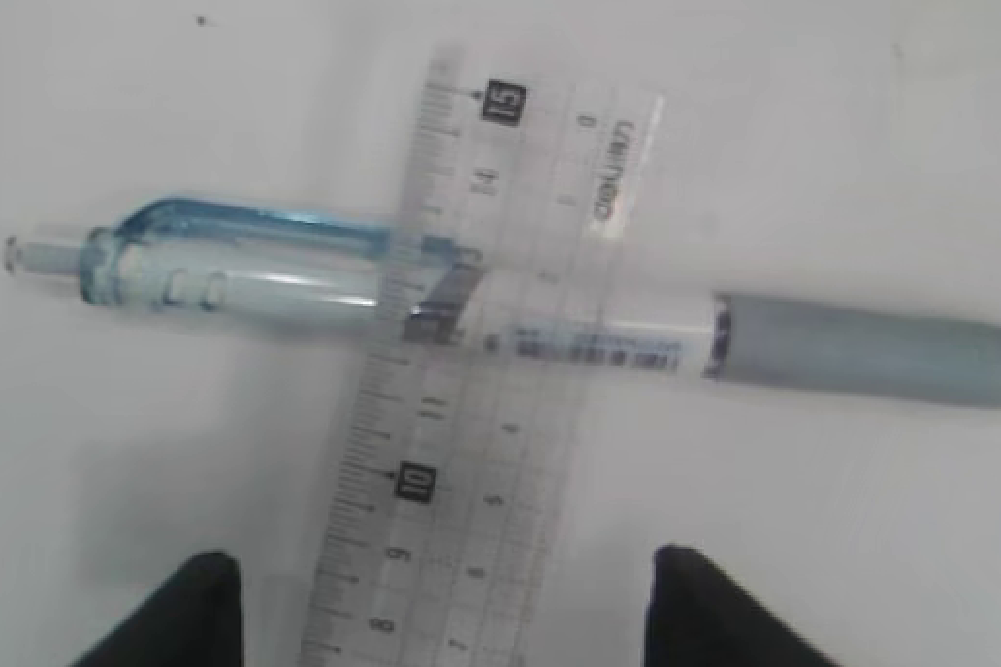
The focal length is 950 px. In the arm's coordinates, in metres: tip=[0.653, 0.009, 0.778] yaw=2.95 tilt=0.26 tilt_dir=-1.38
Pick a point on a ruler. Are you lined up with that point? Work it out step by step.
Ruler: pixel (445, 518)
Where the gripper would land: (451, 587)
Gap right in the picture ≈ -0.001 m
Gap up in the picture ≈ 0.010 m
Picture right, in the arm's axes = (cos(yaw), sin(yaw)) = (cos(2.95), sin(2.95)) = (-0.982, 0.190)
Picture up, in the arm's axes = (-sin(yaw), cos(yaw)) = (-0.190, -0.982)
Move = gap right × picture right + gap up × picture up = -0.001 × (-0.982, 0.190) + 0.010 × (-0.190, -0.982) = (-0.001, -0.010) m
New position = tip + move = (0.653, 0.009) + (-0.001, -0.010) = (0.652, -0.001) m
Distance to move = √((-0.001)² + (-0.010)²) = 0.010 m
Lined up (within 0.02 m)? 0.010 < 0.02, so yes
